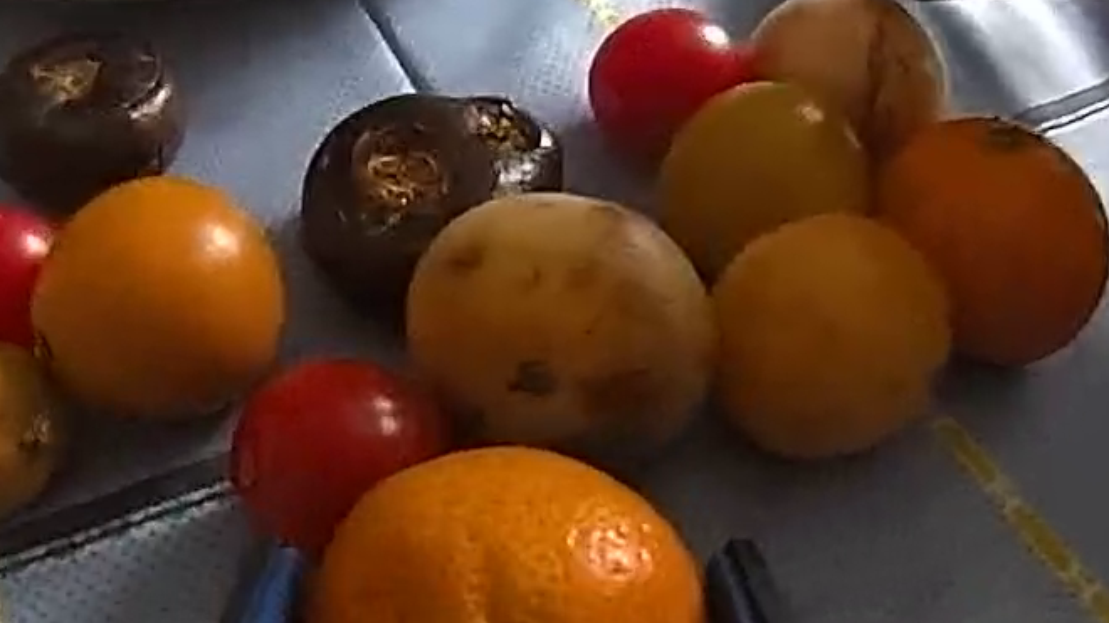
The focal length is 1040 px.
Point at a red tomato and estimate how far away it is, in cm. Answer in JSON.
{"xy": [326, 432], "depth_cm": 13.4}
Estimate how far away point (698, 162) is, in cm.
17.1
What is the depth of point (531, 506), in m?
0.108
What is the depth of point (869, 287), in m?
0.143
